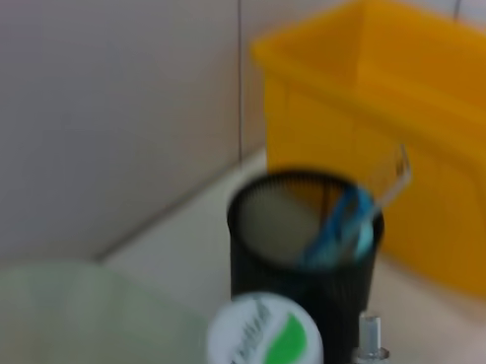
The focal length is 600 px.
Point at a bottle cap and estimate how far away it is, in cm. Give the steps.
Pixel: (265, 345)
Edge pixels: (206, 351), (321, 351)
Apparent size = 321 - 206 = 115 px
Physical size ≈ 3.2 cm
Distance = focal length · physical size / apparent size = 600 · 3.2 / 115 = 16.7 cm
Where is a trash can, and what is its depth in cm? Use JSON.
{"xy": [429, 133], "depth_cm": 34.6}
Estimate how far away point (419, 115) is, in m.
0.498
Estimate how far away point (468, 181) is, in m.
0.344
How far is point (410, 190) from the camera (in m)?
0.384
